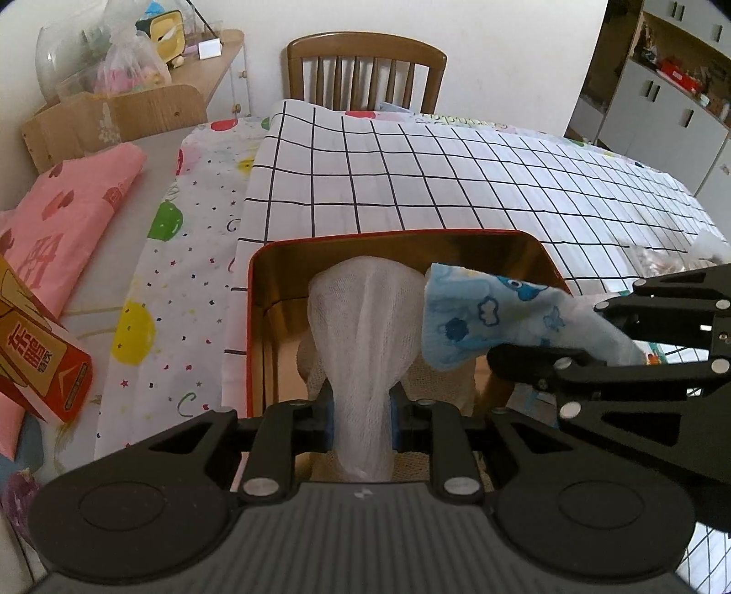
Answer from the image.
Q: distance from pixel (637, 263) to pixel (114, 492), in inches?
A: around 18 in
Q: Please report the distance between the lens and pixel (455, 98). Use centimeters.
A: around 102 cm
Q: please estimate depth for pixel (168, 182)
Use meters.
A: around 0.31 m
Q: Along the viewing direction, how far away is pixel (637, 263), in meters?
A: around 0.30 m
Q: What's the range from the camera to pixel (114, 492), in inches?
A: around 2 in
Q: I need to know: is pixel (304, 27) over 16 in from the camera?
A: yep
